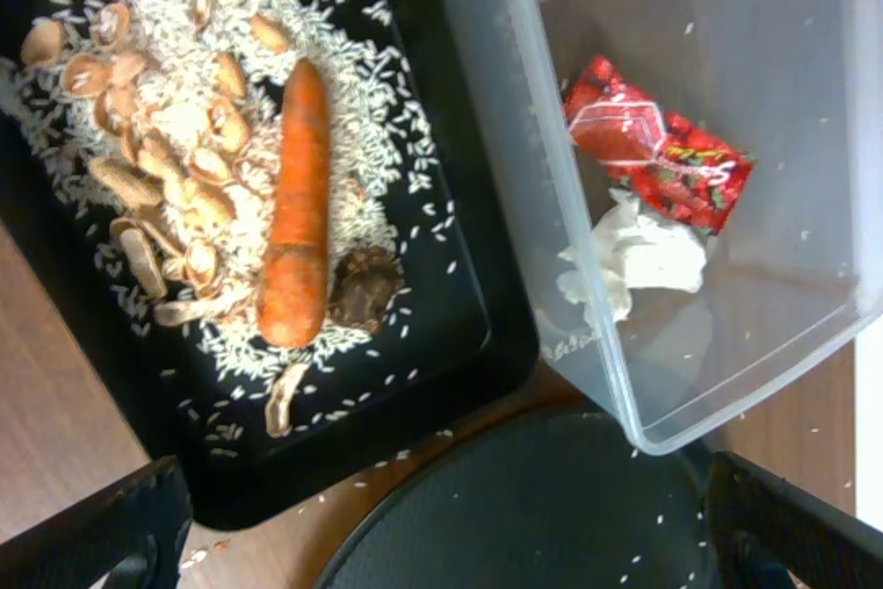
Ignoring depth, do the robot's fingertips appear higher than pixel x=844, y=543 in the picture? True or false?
true
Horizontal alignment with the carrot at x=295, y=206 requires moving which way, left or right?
left
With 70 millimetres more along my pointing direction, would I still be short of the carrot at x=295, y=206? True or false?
true
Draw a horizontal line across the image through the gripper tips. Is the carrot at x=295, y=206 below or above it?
above
